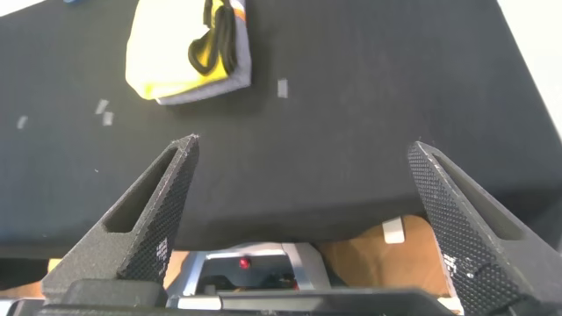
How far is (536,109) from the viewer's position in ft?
1.007

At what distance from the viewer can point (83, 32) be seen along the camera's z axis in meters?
0.627

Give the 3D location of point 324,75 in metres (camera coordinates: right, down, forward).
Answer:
(0.064, -0.121, 0.400)

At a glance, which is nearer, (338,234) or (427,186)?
(427,186)

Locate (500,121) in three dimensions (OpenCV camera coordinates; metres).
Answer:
(0.245, -0.044, 0.313)

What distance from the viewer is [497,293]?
7.6 cm

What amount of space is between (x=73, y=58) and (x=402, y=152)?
67.6cm

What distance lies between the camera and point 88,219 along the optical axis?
17.19 inches

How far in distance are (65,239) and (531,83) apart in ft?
2.226

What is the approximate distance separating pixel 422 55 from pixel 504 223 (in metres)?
0.342

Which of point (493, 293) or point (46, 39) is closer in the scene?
point (493, 293)

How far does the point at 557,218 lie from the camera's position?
11.37 inches

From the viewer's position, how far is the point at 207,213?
1.251 ft

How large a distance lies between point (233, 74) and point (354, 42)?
0.177m

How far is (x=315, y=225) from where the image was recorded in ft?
1.174

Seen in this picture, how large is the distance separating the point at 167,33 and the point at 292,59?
7.27 inches

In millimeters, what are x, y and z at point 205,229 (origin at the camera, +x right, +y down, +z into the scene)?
(-101, 93, 388)

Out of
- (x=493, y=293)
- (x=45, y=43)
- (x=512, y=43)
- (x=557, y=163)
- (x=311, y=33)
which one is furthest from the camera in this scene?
(x=45, y=43)

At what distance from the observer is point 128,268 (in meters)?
0.073

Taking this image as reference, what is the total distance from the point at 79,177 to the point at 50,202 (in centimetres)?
6.5

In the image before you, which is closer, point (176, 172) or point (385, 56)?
point (176, 172)

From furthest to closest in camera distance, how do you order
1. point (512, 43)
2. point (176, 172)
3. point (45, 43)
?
point (45, 43) → point (512, 43) → point (176, 172)

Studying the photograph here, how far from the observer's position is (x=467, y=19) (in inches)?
14.43
